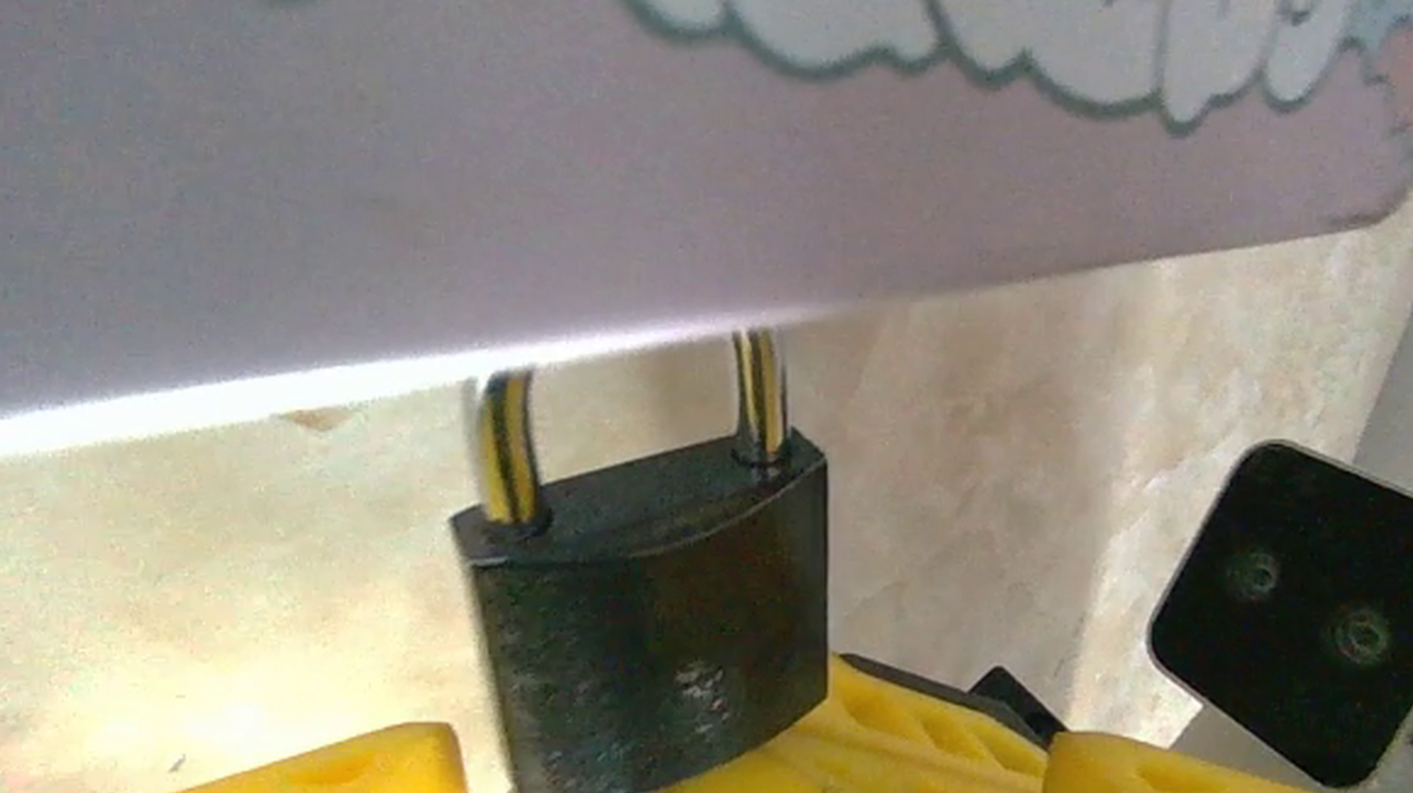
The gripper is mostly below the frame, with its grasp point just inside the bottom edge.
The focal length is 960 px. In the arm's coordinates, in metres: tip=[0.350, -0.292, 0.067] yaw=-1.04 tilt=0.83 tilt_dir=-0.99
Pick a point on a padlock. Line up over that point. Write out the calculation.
Padlock: at (655, 625)
Spot straight below the gripper: (753, 778)
Gap right in the image ≈ -0.008 m
Gap up in the image ≈ 0.021 m
Image right, in the arm's axes = (cos(yaw), sin(yaw)) = (cos(-1.04), sin(-1.04)) = (0.506, -0.862)
Image up, in the arm's axes = (-sin(yaw), cos(yaw)) = (0.862, 0.506)
Move = gap right × image right + gap up × image up = -0.008 × (0.506, -0.862) + 0.021 × (0.862, 0.506) = (0.014, 0.018) m
Target = tip + move = (0.350, -0.292) + (0.014, 0.018) = (0.364, -0.274) m
Distance to move = √(0.014² + 0.018²) = 0.023 m
Lined up before moving (within 0.02 m)? 0.023 ≥ 0.02, so no
